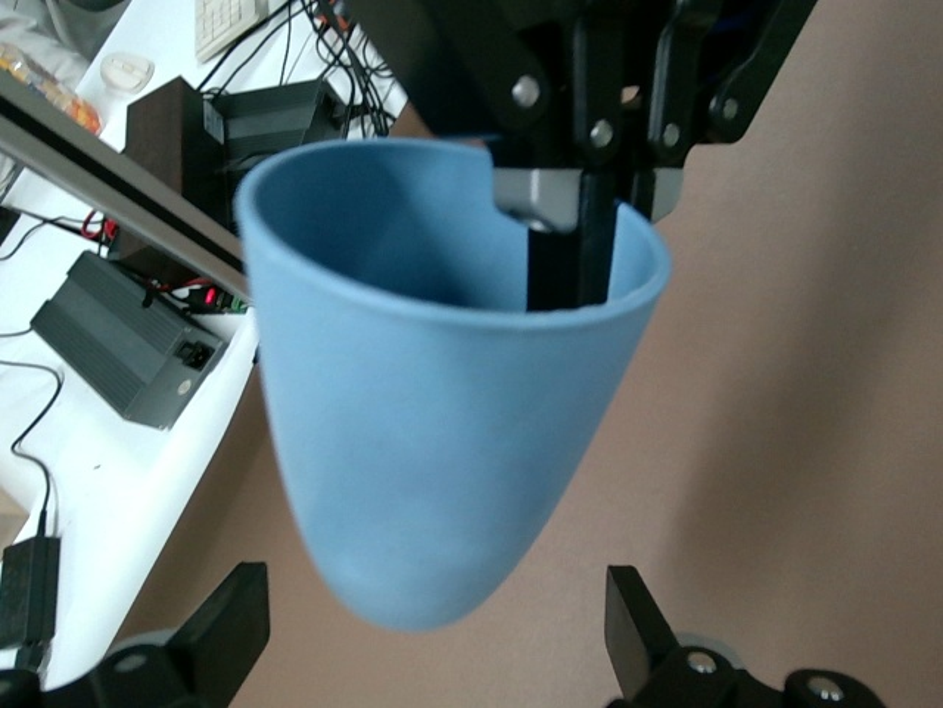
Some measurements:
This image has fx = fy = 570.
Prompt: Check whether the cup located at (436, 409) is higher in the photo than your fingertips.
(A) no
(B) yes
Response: B

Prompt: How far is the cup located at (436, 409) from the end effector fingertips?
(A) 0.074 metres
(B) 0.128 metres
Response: A

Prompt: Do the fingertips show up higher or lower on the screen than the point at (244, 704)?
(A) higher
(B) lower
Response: A

